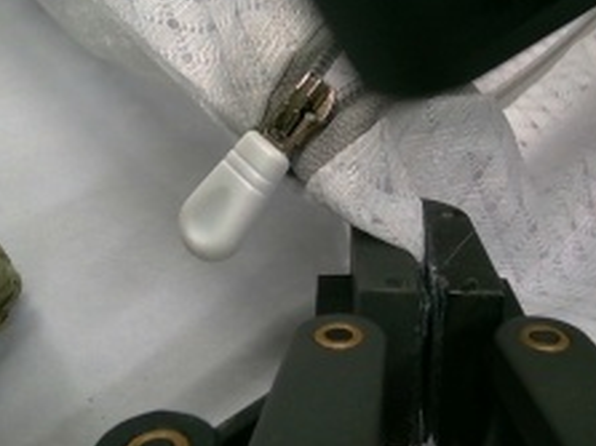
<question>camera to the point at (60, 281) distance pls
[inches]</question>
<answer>5 inches</answer>
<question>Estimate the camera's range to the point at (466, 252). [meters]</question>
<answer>0.08 meters</answer>
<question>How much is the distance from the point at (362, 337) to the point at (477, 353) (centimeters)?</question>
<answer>2 centimeters</answer>
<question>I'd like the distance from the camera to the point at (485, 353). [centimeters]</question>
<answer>7 centimeters</answer>
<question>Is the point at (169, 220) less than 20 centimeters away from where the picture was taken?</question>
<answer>yes</answer>
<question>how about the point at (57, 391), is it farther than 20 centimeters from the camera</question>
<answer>no</answer>
